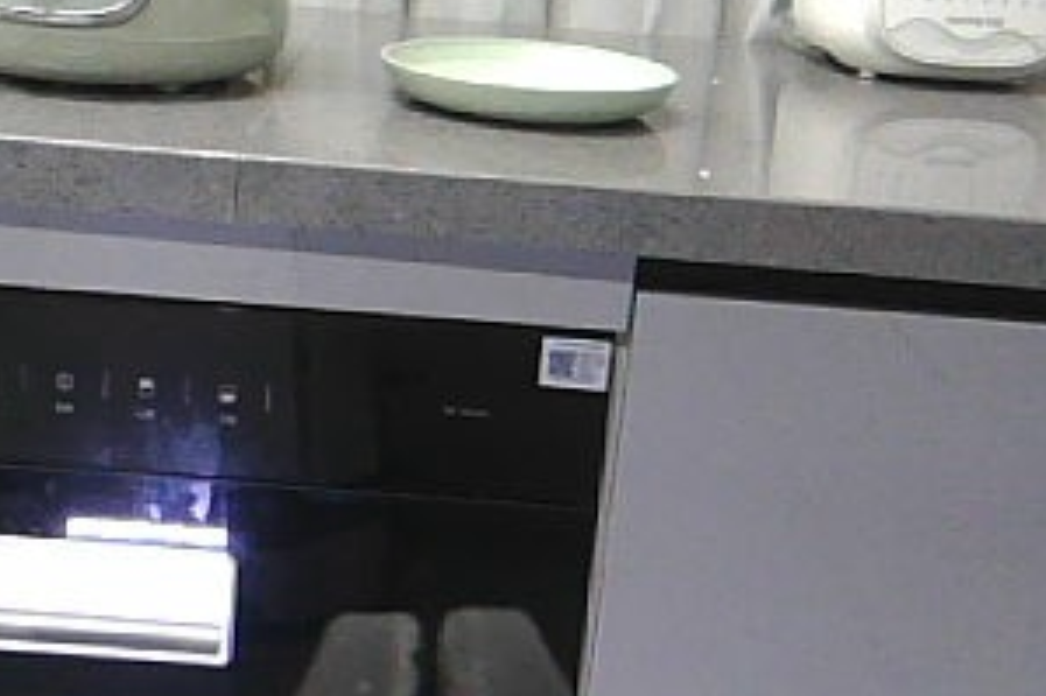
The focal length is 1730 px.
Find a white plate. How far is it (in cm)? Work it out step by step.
Position in the image: (582, 99)
Edges: (392, 72), (671, 88)
Span in pixels = √((671 − 392)² + (88 − 72)²) = 279 px
Physical span ≈ 17.8 cm
Depth = focal length × physical span / span in pixels = 1730 × 17.8 / 279 = 110.4 cm
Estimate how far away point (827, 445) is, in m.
1.004
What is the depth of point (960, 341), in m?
0.980
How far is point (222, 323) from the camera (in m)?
0.993
